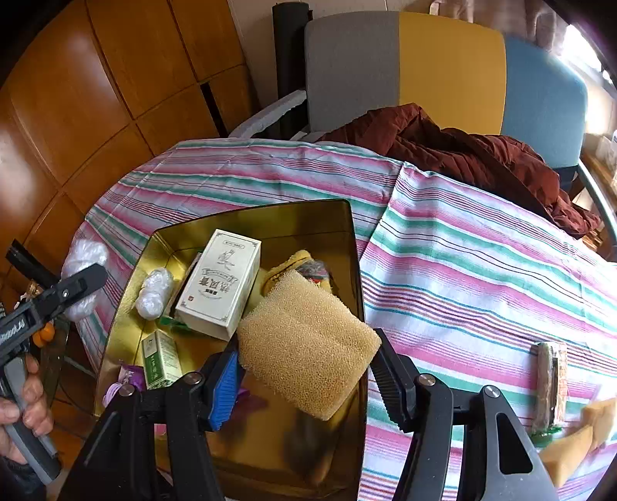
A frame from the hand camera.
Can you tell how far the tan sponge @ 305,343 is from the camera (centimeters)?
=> approximately 8.5 centimeters
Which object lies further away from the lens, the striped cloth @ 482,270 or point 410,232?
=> point 410,232
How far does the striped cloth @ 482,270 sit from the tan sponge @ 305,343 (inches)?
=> approximately 9.4 inches
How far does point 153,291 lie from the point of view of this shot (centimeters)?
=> approximately 23.8 centimeters
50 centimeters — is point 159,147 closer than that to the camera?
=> no
